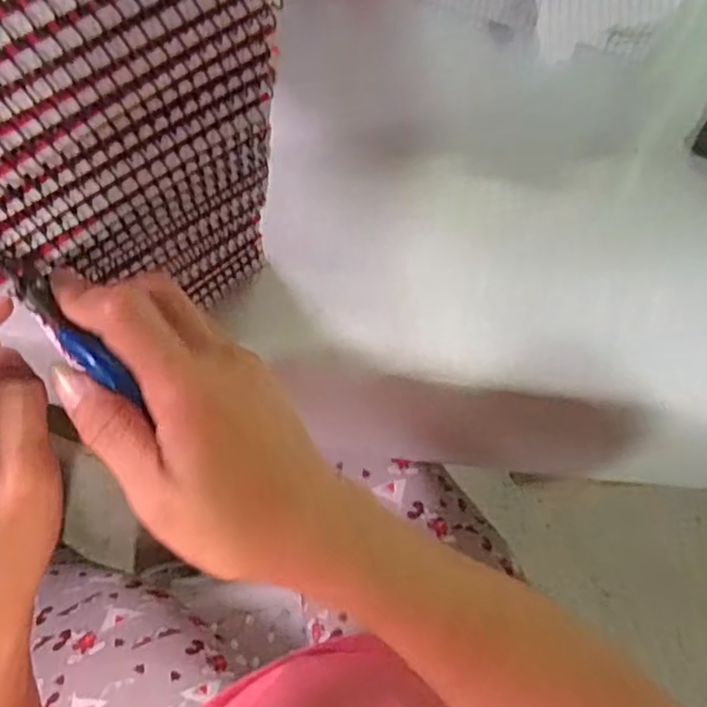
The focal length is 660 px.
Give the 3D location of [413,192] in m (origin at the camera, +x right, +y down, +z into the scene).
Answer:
(0.040, -0.112, 0.455)

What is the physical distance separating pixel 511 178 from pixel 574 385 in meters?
0.151

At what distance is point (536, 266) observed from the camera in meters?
0.450

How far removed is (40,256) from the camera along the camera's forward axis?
22.9 centimetres

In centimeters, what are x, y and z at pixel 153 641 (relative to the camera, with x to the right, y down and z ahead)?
(-14.4, 20.2, 48.2)

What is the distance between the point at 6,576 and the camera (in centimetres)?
22.8

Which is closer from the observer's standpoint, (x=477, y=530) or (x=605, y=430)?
(x=605, y=430)

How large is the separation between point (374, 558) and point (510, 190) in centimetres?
30.1

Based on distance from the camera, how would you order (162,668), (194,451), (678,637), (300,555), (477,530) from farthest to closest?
(678,637) > (477,530) > (162,668) > (300,555) > (194,451)

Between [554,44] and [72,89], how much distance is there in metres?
0.360

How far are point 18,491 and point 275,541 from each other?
90 millimetres

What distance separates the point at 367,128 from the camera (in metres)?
0.472

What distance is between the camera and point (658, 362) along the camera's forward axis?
0.444 m

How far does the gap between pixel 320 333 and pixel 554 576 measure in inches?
38.61

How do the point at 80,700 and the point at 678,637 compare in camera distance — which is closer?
the point at 80,700

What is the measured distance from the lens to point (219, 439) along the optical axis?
0.724 ft

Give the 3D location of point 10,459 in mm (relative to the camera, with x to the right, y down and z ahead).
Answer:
(-117, 36, 217)

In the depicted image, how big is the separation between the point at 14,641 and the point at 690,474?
0.410 m

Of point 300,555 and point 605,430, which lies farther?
point 605,430

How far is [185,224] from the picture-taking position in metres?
0.301

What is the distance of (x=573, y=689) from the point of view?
30.0 centimetres

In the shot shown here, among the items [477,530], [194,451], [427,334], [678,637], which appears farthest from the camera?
[678,637]

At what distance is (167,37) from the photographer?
7.33 inches
